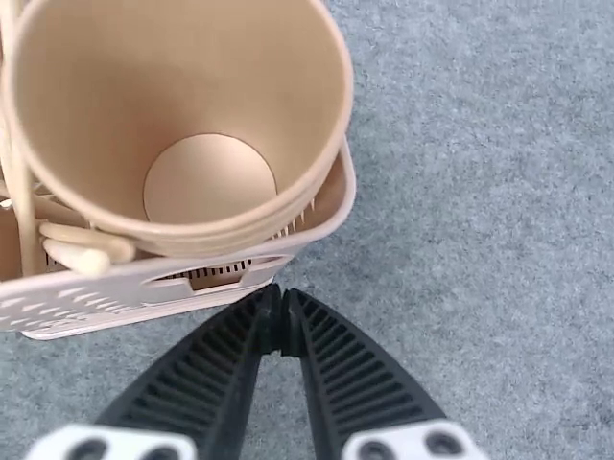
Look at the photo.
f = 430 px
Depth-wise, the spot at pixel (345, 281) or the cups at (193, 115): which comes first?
The cups at (193, 115)
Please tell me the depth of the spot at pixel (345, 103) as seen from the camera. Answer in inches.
Roughly 4.1 inches
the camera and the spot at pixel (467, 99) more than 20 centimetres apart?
Yes
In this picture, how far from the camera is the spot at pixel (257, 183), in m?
Roughly 0.176 metres
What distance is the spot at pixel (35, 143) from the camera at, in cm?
Roughly 9.7 centimetres
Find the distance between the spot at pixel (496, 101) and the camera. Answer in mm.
Roughly 344 millimetres
